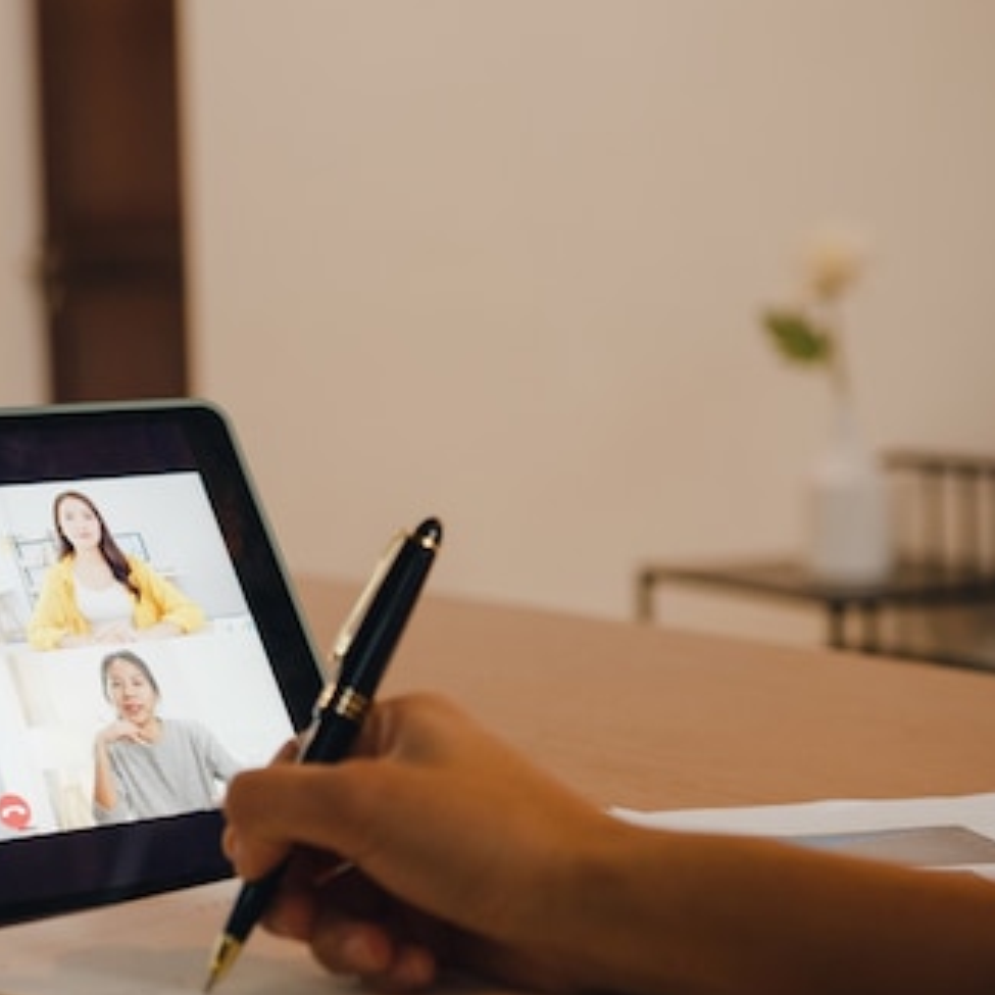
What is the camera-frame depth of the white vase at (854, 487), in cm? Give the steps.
Edge pixels: (848, 394), (848, 585)
Real span across the view ≈ 21.9 cm
Span in pixels = 585 - 394 = 191 px
Focal length ≈ 2430 px
Distance from the camera = focal length × real span / span in pixels = 2430 × 21.9 / 191 = 278.6 cm
